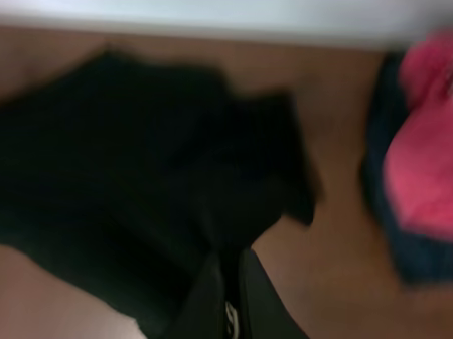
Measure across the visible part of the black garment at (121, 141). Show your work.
Actual span ≈ 34.3 cm
Edges: (75, 284), (147, 64)
Apparent span = √((147 - 75)² + (284 - 64)²) = 231 px
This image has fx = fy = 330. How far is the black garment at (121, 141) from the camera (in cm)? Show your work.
Distance = focal length · actual span / apparent span = 330 · 34.3 / 231 = 49.0 cm
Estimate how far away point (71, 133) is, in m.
0.515
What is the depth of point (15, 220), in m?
0.474
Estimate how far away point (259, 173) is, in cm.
44.7
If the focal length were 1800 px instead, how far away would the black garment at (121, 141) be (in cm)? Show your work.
Distance = focal length · actual span / apparent span = 1800 · 34.3 / 231 = 267.3 cm
